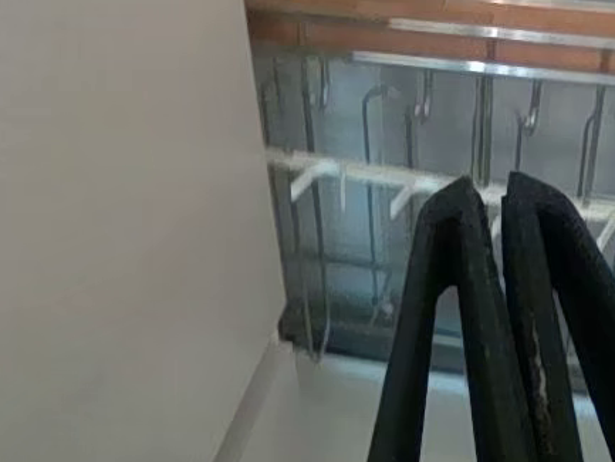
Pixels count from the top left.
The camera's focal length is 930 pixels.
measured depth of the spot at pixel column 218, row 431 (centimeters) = 50.0
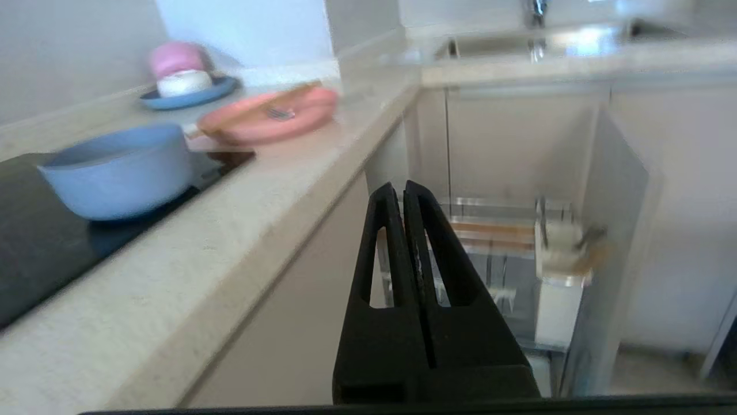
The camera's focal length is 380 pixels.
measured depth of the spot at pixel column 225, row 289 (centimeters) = 24.0
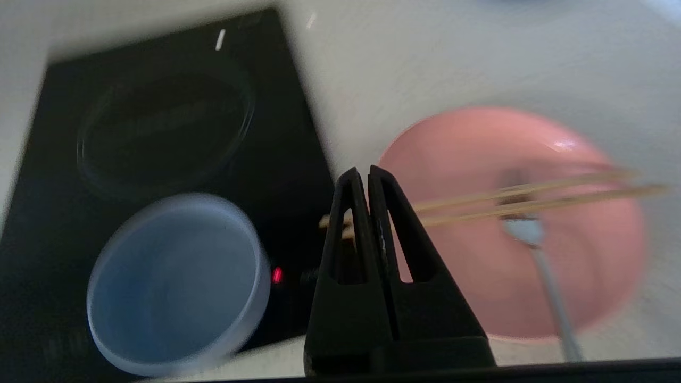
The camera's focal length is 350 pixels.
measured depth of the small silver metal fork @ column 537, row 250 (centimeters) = 26.7
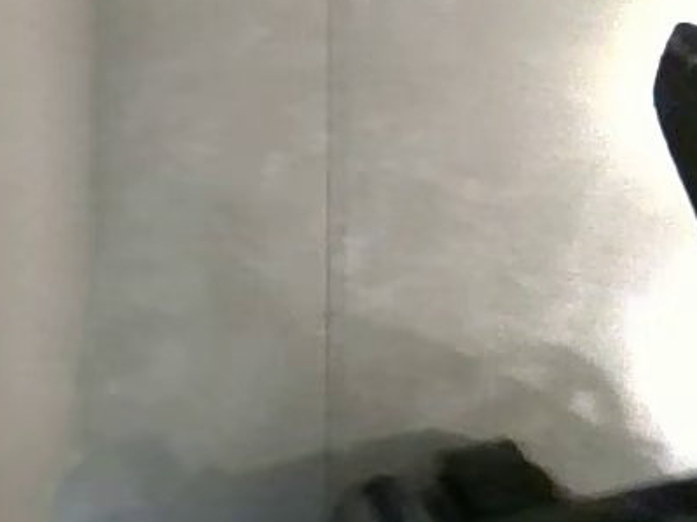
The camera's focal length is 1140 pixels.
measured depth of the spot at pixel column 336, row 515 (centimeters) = 92.3
